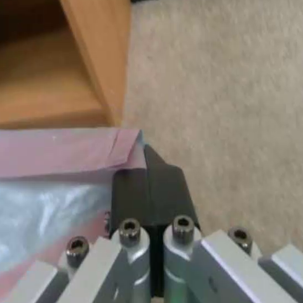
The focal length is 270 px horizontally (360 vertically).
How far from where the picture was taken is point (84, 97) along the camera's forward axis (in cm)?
50.7

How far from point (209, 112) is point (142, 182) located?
438 millimetres

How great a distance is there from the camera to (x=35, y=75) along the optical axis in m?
0.557

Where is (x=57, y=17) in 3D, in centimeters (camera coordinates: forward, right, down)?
(62.6, -22.9, -24.5)

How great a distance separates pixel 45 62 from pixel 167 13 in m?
0.316

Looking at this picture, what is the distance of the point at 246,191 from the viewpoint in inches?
18.24

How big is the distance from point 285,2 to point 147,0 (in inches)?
13.03

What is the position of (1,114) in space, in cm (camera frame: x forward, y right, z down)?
(53.2, -31.2, -5.7)

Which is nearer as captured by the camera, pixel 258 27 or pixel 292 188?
pixel 292 188

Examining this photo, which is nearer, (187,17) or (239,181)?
(239,181)

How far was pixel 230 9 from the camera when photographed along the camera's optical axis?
0.648 m

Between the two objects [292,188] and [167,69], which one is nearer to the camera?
[292,188]

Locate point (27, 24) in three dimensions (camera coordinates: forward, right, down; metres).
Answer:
(0.639, -0.312, -0.240)

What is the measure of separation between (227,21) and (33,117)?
462mm

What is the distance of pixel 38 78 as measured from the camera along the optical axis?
21.73 inches

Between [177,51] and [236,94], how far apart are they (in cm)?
15.8

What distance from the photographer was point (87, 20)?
0.413 metres

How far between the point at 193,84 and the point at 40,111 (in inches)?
12.47

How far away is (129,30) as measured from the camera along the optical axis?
26.46 inches

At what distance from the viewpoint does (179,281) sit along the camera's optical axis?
0.312 ft

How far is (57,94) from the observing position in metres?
0.523
